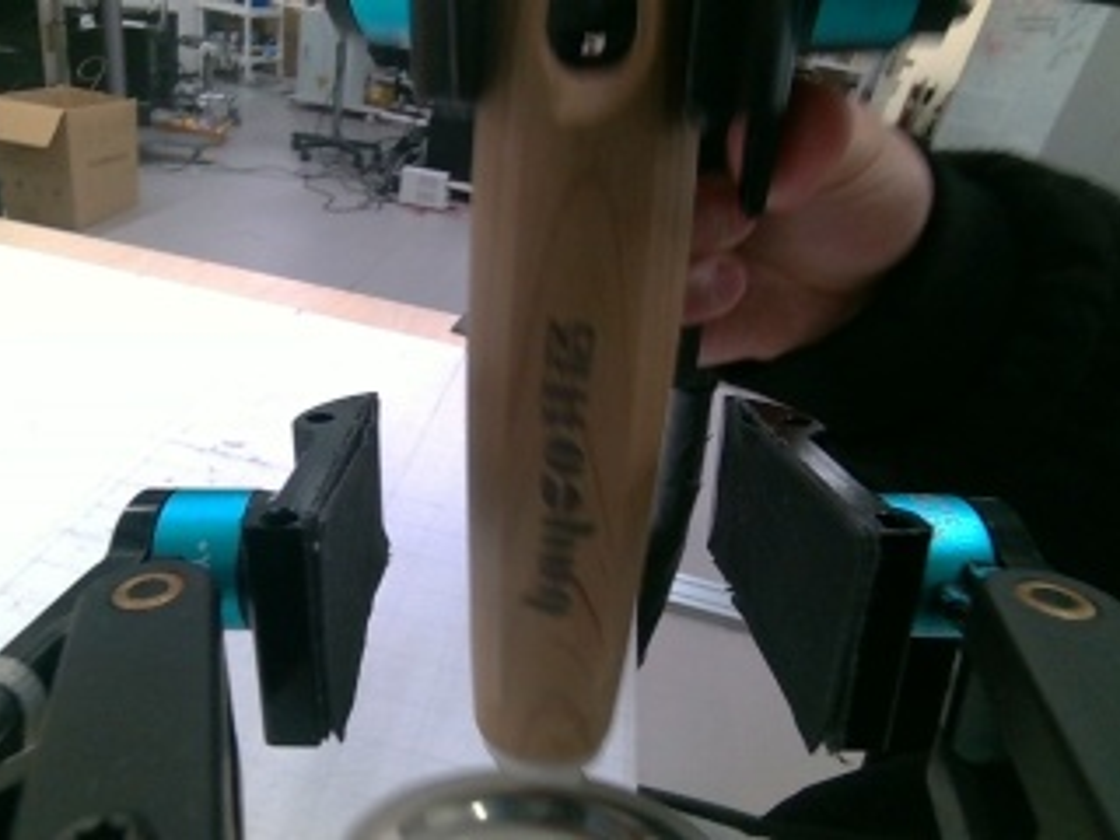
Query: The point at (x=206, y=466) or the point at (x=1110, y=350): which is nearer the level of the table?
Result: The point at (x=206, y=466).
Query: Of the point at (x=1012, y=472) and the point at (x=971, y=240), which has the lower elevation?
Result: The point at (x=1012, y=472).
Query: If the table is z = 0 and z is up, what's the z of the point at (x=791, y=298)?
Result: ~161 mm.
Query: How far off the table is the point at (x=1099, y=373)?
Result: ~156 mm.
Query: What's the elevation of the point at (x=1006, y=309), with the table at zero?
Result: ~167 mm.
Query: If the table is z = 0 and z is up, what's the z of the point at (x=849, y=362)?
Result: ~145 mm.
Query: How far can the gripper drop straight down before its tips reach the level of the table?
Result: ~160 mm.
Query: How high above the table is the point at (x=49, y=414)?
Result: ~0 mm.
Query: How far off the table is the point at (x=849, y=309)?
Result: ~158 mm.
